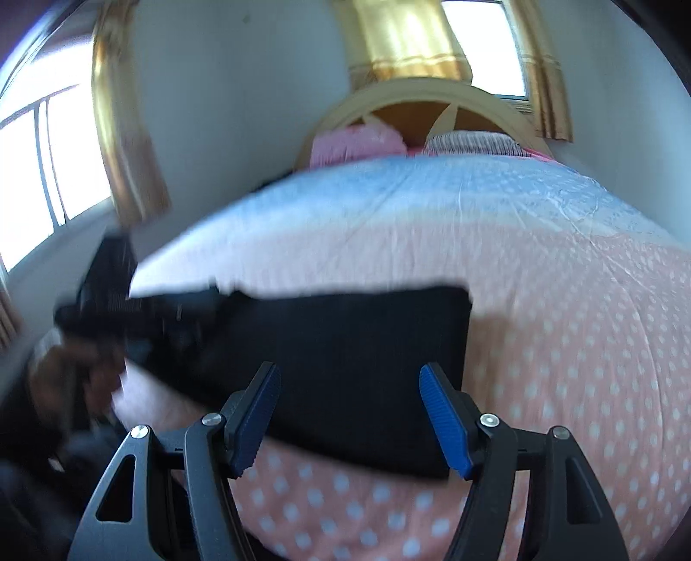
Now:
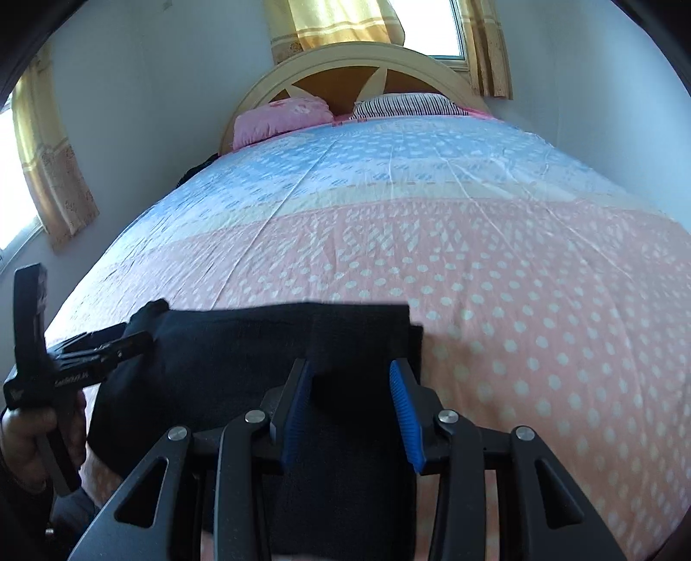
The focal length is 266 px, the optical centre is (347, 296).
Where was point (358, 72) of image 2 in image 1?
[430, 107]
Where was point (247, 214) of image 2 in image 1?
[332, 222]
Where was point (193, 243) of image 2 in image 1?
[279, 238]
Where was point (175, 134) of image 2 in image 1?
[252, 146]
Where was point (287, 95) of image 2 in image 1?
[363, 123]
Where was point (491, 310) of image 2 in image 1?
[535, 304]
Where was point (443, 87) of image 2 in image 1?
[509, 128]
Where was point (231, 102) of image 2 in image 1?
[309, 123]
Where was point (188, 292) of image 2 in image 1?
[277, 274]
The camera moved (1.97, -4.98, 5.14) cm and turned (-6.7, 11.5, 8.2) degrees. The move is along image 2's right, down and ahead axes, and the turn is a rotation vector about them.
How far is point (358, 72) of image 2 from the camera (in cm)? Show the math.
Same point in image 1: (430, 107)
Lens distortion: too large to triangulate
Depth by eye ≈ 123.8 cm
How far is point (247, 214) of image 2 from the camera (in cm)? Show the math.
Same point in image 1: (332, 222)
Lens distortion: too large to triangulate
Depth by eye ≈ 43.2 cm
